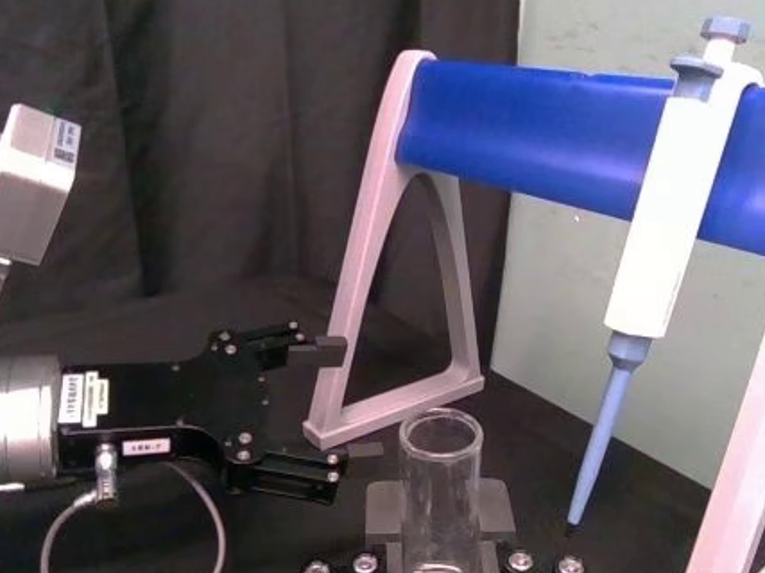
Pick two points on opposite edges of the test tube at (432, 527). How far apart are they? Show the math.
True size ≈ 1.5 cm
Opposite edges: (402, 527), (479, 527)
Size in pixels = 479 - 402 = 77 px
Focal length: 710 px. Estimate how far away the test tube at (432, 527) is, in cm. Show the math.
Depth = focal length · true size / size in pixels = 710 · 1.5 / 77 = 13.8 cm
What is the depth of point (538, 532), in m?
0.449
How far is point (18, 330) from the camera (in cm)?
70.6
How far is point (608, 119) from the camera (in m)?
0.358
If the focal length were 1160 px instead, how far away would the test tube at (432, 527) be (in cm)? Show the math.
Depth = focal length · true size / size in pixels = 1160 · 1.5 / 77 = 22.6 cm
